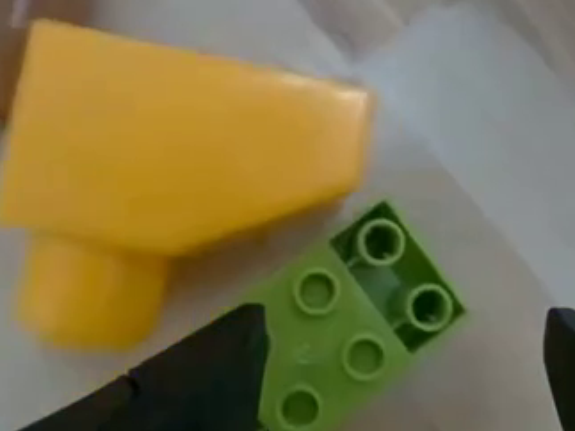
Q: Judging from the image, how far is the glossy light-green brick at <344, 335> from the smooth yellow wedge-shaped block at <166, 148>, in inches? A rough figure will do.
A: 2in
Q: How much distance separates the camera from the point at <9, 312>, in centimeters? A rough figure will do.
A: 13cm
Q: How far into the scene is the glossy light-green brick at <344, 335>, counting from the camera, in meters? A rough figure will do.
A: 0.11m
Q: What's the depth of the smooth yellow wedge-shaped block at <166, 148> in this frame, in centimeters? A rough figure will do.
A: 11cm
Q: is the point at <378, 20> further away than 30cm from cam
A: No
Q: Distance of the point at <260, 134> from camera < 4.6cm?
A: No
